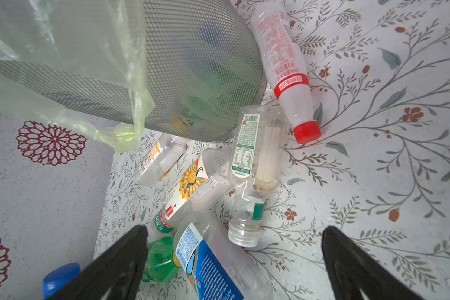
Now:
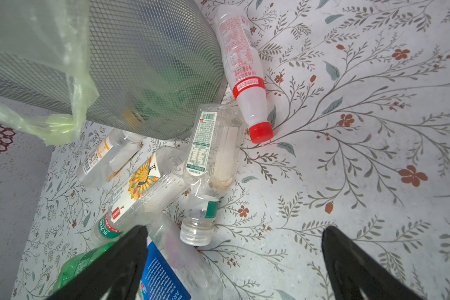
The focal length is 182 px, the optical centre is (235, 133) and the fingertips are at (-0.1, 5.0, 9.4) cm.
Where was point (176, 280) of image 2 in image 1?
[227, 279]
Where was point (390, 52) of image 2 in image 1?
out of view
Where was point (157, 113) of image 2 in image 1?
[201, 118]
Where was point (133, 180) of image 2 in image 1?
[183, 181]
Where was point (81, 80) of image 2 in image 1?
[140, 94]
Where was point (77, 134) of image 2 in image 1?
[138, 141]
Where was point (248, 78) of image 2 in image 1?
[291, 76]
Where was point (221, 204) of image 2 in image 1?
[267, 206]
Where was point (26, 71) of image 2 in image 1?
[99, 90]
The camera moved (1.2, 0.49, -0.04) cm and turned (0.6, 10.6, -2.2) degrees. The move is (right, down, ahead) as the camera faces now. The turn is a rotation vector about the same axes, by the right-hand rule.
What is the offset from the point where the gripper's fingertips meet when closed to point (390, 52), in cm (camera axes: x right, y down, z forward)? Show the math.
In image 1: out of view, so can't triangulate
Depth ~ 20.9 cm
Right of the camera ~ 17.8 cm
Down from the camera ~ -8.7 cm
From the fingertips = (right, down, depth) - fingertips = (17.8, -8.7, 20.9) - (-0.1, 5.0, 9.4) = (17.9, -13.7, 11.5) cm
If I closed now, would that point be between the fingertips? no
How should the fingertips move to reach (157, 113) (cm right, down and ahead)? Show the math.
In image 1: (201, 118)
Lens distortion: small
With the camera's turn undone = (201, 118) rotated by (-0.6, -10.6, 2.2) degrees = (165, 117)
Shift in x = 165 - 157 = 8 px, too small to triangulate
Depth ~ 24.8 cm
Right of the camera ~ -10.7 cm
Down from the camera ~ -2.5 cm
From the fingertips = (right, down, depth) - fingertips = (-10.7, -2.5, 24.8) - (-0.1, 5.0, 9.4) = (-10.6, -7.5, 15.4) cm
If I closed now, would that point be between the fingertips? no
